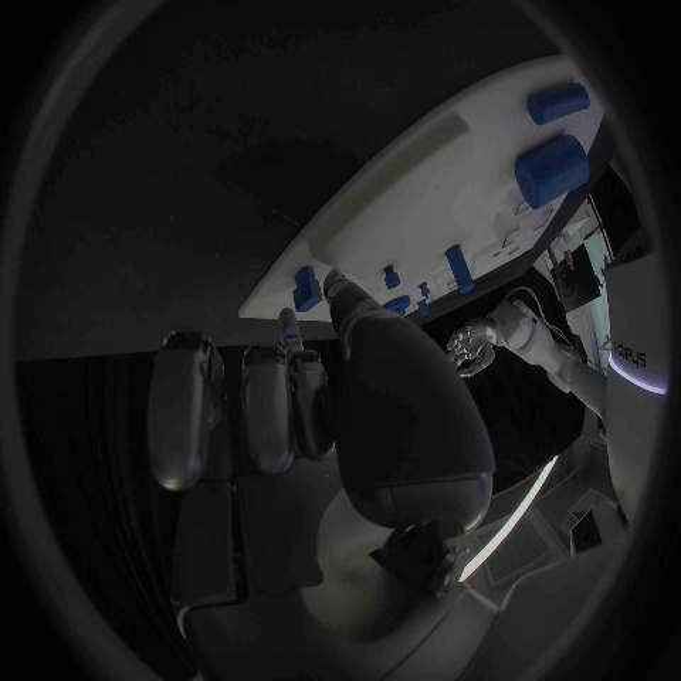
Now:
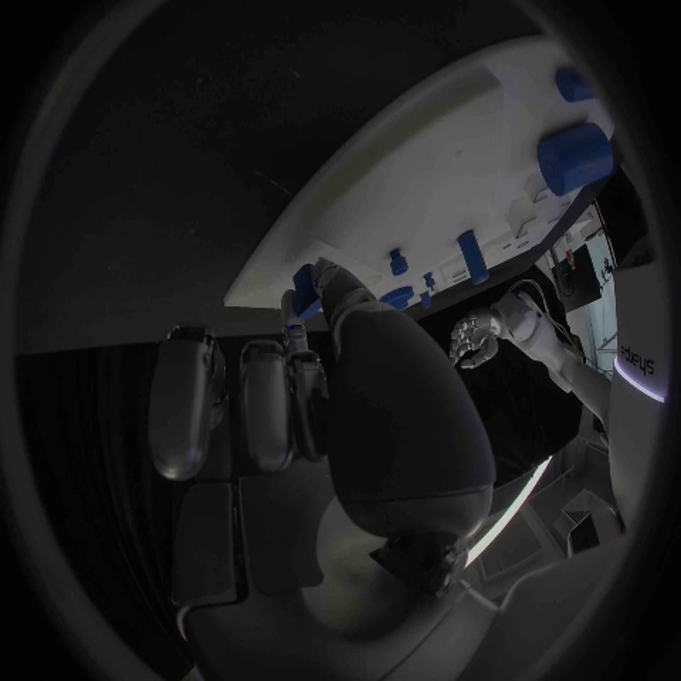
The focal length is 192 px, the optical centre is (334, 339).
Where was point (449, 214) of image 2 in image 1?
[434, 234]
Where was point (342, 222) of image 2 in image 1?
[343, 247]
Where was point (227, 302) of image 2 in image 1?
[242, 314]
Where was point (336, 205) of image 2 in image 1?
[338, 234]
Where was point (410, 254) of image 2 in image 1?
[402, 270]
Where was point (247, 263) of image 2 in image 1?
[262, 280]
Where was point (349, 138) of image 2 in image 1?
[347, 181]
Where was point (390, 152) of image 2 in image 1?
[380, 192]
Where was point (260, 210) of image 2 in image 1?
[275, 238]
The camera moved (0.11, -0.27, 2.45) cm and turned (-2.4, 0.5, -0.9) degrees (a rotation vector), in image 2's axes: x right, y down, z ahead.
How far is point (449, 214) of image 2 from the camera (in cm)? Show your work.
In image 1: (434, 234)
Lens distortion: too large to triangulate
Estimated depth ~ 11.7 cm
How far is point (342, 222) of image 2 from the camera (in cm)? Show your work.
In image 1: (343, 247)
Lens distortion: too large to triangulate
Estimated depth ~ 10.8 cm
